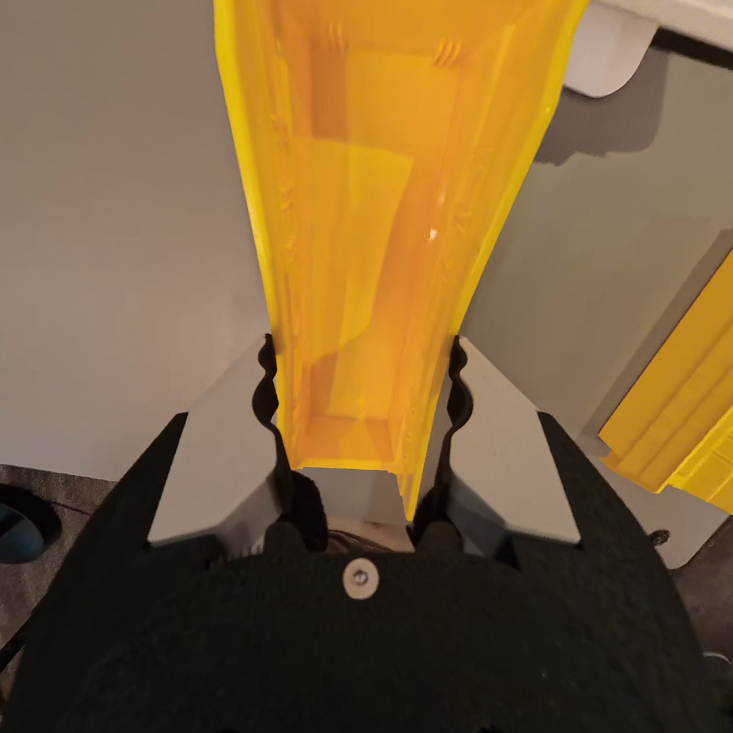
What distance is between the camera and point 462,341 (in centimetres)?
12.4

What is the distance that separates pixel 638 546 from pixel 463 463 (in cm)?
3.3

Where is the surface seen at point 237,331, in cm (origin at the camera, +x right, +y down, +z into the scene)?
(-14.7, -4.0, 35.1)

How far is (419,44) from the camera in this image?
154mm

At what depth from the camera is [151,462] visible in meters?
0.074

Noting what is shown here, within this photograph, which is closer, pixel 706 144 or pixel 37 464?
pixel 706 144

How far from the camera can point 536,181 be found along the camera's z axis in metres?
0.293

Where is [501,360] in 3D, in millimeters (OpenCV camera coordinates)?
(160, -7, 364)

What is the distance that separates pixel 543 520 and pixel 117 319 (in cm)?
43.1

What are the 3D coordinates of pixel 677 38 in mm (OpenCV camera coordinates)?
(256, -270, 253)

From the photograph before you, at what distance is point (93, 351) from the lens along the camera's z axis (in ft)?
1.177

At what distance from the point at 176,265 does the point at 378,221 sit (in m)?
0.235

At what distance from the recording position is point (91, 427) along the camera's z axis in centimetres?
39.8

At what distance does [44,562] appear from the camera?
141.0 cm

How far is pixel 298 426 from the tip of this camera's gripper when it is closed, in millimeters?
122

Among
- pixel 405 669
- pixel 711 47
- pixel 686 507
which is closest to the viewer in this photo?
pixel 405 669

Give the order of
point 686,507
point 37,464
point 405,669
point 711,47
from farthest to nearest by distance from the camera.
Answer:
1. point 686,507
2. point 37,464
3. point 711,47
4. point 405,669

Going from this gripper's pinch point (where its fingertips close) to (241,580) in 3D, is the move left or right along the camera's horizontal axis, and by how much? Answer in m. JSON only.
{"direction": "left", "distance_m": 0.019}

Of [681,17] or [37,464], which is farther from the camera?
[37,464]

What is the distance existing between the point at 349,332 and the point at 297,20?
0.578ft

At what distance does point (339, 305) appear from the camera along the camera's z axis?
0.808 ft

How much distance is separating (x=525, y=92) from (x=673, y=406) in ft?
1.191

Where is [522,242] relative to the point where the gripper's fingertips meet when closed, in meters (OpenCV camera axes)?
(0.160, -0.111, 0.162)

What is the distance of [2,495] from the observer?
121.0 cm

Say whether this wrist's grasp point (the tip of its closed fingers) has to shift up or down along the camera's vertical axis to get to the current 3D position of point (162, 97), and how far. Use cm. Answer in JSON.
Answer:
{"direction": "up", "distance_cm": 22.0}

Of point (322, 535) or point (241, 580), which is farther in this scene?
point (322, 535)

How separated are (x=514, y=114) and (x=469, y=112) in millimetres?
51
